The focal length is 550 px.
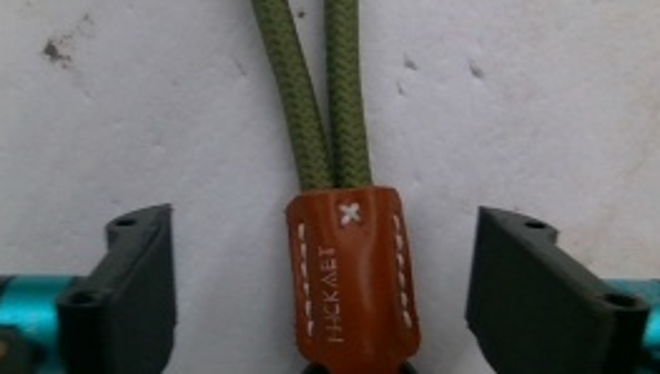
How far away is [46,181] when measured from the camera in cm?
10.9

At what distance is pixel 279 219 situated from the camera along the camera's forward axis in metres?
0.114

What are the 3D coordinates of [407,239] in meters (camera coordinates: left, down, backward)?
(-0.015, 0.011, -0.109)

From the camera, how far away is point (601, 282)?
7.3 cm

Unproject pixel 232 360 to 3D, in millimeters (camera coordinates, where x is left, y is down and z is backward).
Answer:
(21, 37, -112)

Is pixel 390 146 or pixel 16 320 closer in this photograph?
pixel 16 320

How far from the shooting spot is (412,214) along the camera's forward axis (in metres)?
0.117

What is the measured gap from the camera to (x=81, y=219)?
0.109 m

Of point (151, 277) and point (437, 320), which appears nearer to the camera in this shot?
point (151, 277)

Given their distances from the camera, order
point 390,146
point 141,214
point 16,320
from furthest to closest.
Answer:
point 390,146 → point 141,214 → point 16,320

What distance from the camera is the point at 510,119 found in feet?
0.394

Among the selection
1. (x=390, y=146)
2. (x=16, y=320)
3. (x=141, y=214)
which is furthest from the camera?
(x=390, y=146)

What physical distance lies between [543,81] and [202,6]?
0.073 m

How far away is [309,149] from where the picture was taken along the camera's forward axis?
10.6cm

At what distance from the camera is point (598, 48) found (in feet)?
0.402

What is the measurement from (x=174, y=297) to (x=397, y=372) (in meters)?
0.046

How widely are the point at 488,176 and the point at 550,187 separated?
0.014 metres

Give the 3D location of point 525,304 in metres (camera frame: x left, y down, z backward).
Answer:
(-0.028, 0.017, -0.082)

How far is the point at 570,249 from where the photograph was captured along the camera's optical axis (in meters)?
0.121

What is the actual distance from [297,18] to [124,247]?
6.2 centimetres

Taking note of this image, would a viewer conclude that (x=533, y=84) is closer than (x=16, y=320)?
No

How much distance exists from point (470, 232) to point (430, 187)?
0.013 metres
